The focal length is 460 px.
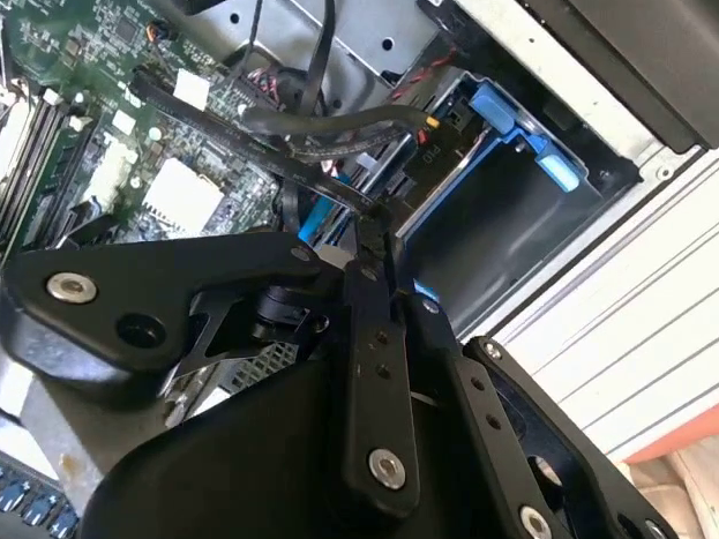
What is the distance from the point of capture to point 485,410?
0.275ft

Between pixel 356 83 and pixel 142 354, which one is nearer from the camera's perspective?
pixel 142 354

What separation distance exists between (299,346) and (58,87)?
11.86 inches

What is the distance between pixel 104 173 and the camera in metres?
0.324

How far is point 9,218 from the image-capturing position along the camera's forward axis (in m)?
0.334

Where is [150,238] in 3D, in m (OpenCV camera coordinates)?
(-0.158, -0.024, 0.343)

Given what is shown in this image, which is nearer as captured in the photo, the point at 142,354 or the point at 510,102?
the point at 142,354

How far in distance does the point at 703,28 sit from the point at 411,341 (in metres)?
0.122

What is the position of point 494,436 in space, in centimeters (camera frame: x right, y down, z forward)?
(2.3, 2.9, 7.8)

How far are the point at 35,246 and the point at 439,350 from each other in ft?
1.183

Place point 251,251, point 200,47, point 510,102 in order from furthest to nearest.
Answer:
point 200,47 → point 510,102 → point 251,251

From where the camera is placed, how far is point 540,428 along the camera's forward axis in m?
0.099

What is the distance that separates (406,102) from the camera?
220mm

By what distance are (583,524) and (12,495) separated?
0.381 m

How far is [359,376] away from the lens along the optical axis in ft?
0.259

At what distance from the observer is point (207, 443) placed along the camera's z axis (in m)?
0.063

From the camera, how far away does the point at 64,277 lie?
0.227 feet

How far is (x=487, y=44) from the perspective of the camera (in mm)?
154

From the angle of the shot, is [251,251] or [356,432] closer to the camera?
[356,432]

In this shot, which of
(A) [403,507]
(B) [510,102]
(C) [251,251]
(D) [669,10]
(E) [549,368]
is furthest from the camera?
(E) [549,368]

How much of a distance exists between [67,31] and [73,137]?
0.214 ft

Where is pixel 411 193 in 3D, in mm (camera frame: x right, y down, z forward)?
(20, -29, 176)

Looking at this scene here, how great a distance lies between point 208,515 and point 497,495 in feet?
0.133
